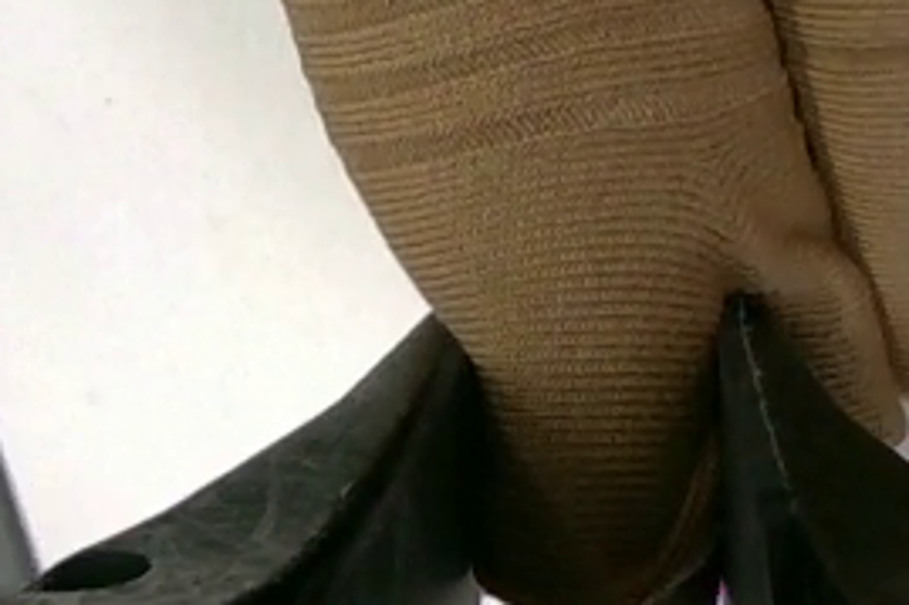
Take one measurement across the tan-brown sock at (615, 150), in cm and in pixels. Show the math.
Real size: about 4.0 cm
Endpoints: (382, 227), (790, 93)
Size in the image = sqrt((790 - 382)^2 + (227 - 93)^2) = 429 px
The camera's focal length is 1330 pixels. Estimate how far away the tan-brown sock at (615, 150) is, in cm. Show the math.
Distance = focal length * real size / size in the image = 1330 * 4.0 / 429 = 12.4 cm
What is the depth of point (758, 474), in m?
0.095
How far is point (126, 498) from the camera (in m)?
0.227
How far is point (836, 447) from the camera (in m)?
0.098
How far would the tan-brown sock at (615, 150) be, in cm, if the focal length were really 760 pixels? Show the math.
Distance = focal length * real size / size in the image = 760 * 4.0 / 429 = 7.1 cm
